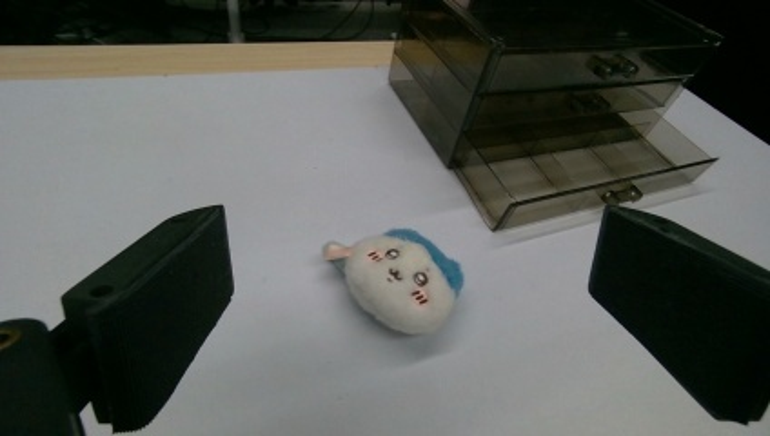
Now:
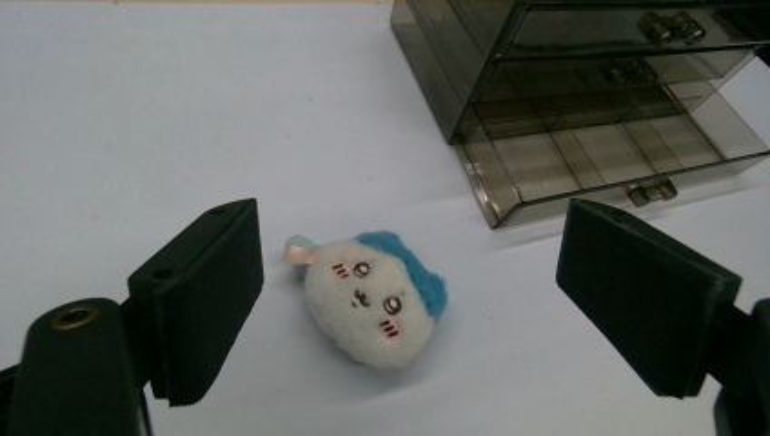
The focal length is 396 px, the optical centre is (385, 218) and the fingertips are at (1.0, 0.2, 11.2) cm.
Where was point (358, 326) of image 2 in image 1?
[394, 296]
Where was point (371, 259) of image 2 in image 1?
[399, 246]
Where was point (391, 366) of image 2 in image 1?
[423, 331]
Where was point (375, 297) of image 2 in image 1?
[405, 272]
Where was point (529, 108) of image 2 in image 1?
[511, 138]
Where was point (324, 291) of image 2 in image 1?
[363, 272]
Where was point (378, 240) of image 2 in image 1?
[403, 233]
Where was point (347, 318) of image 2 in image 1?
[385, 291]
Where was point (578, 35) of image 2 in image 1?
[541, 74]
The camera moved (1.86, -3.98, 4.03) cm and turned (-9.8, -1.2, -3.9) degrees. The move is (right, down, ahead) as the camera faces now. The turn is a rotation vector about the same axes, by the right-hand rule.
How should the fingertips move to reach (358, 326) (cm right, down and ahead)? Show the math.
Same point in image 1: (394, 296)
Lens distortion: small
Without the rotation = (394, 296) rotated by (9.8, 1.2, 3.9) degrees = (399, 228)
Parallax in y = 228 − 326 = -98 px
Pixels from centre = 228 − 218 = 10 px
Depth = (focal length × move down − pixels from centre × move ahead) / parallax = (396 × (-3.98) − 10 × 4.03) / (-98) = (-1576.08 − 40.3) / (-98) = -1616.38 / (-98) = 16.5 cm
Right of the camera = (x − centre x) × depth / focal length = (358 − 385) × 16.5 / 396 = -1.1 cm
Down from the camera = (y − centre y) × depth / focal length = (326 − 218) × 16.5 / 396 = 4.5 cm
From the fingertips = (right, down, depth) − fingertips = (-1.1, 4.5, 16.5) − (1.0, 0.2, 11.2) = (-2.1, 4.3, 5.3) cm
If I closed now, would that point be between the fingertips? no
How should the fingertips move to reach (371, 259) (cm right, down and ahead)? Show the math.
Same point in image 1: (399, 246)
Lens distortion: small
Without the rotation = (399, 246) rotated by (9.8, 1.2, 3.9) degrees = (408, 179)
Parallax in y = 179 − 259 = -80 px
Pixels from centre = 179 − 218 = -39 px
Depth = (focal length × move down − pixels from centre × move ahead) / parallax = (396 × (-3.98) − (-39) × 4.03) / (-80) = (-1576.08 − (-157.17)) / (-80) = -1418.91 / (-80) = 17.7 cm
Right of the camera = (x − centre x) × depth / focal length = (371 − 385) × 17.7 / 396 = -0.6 cm
Down from the camera = (y − centre y) × depth / focal length = (259 − 218) × 17.7 / 396 = 1.8 cm
From the fingertips = (right, down, depth) − fingertips = (-0.6, 1.8, 17.7) − (1.0, 0.2, 11.2) = (-1.6, 1.6, 6.5) cm
If I closed now, would that point be between the fingertips? no
